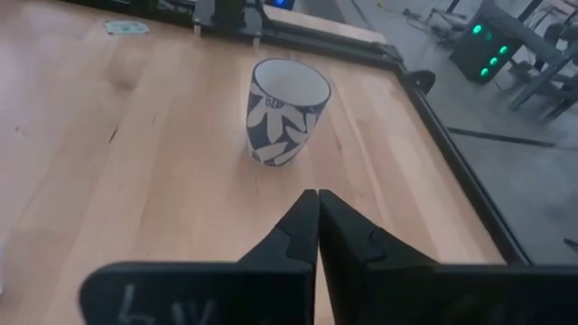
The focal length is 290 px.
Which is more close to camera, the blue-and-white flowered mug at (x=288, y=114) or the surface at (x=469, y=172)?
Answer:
The blue-and-white flowered mug at (x=288, y=114).
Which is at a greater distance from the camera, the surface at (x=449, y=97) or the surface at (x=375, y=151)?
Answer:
The surface at (x=449, y=97).
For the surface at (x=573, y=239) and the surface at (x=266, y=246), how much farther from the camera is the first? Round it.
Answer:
183 centimeters.
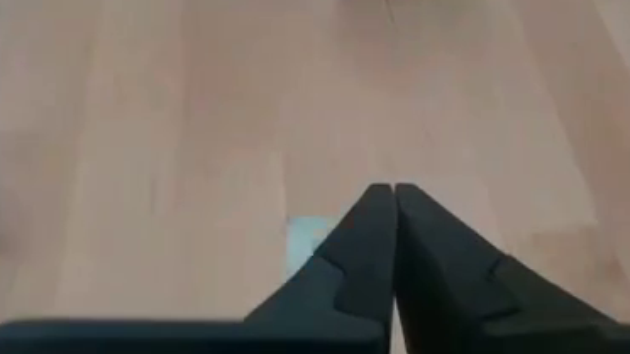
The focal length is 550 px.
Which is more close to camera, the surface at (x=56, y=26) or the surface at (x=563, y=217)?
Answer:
The surface at (x=563, y=217).
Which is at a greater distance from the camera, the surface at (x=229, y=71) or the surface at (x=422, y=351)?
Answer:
The surface at (x=229, y=71).
